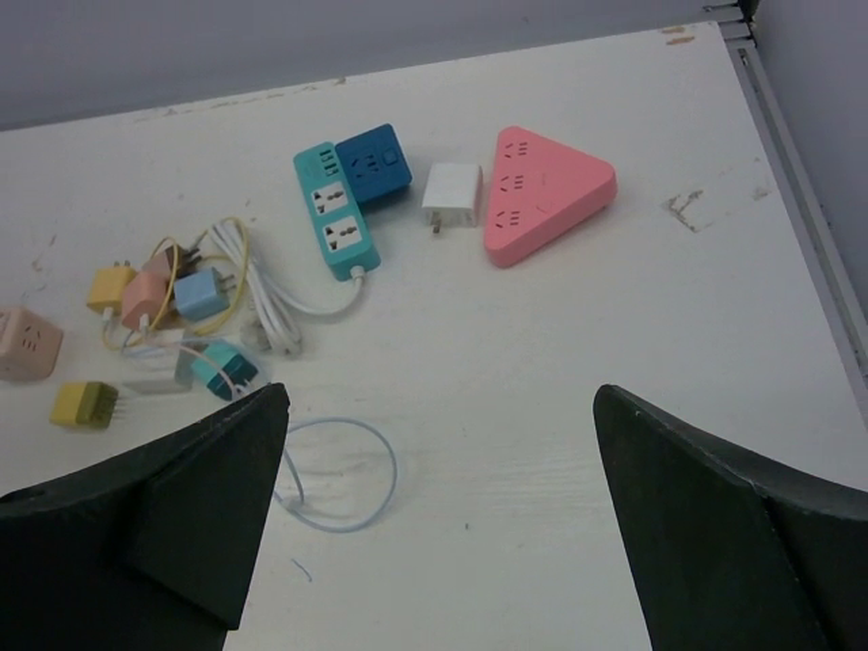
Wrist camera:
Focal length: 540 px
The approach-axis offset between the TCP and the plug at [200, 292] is 11.0 in.
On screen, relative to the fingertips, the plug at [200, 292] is higher.
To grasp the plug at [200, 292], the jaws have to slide left.
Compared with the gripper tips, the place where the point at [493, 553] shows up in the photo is lower.
